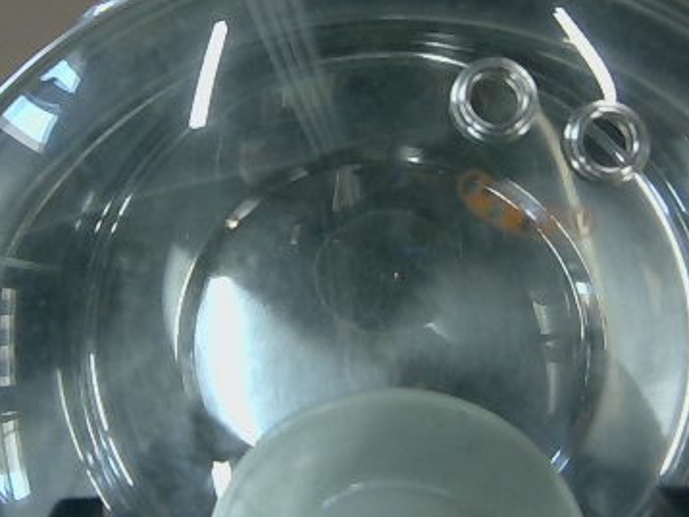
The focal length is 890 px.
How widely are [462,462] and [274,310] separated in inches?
4.34

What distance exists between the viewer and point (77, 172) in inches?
8.08

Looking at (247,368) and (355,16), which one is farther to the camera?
(247,368)

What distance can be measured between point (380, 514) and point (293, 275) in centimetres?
11.6

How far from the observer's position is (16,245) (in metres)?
0.206

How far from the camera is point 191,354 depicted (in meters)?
0.256

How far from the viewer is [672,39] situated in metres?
0.175

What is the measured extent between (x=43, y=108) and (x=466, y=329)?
0.426 feet

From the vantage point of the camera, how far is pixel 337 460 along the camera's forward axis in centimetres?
15.2

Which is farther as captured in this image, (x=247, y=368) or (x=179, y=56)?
(x=247, y=368)

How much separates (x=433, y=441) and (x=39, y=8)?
0.233m

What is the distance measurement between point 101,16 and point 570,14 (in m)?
0.096

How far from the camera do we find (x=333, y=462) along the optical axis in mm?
152

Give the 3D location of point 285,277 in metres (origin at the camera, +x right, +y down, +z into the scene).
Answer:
(-0.017, 0.005, 0.251)

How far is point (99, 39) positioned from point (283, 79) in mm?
45

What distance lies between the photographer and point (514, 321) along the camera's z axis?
9.93 inches

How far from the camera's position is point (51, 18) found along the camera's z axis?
0.310 meters

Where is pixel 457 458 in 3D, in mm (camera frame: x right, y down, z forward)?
(19, 33, 152)

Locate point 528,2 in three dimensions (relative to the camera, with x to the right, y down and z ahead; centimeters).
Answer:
(3.8, -5.3, 18.2)

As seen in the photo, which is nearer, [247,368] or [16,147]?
[16,147]

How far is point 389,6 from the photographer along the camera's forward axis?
189mm
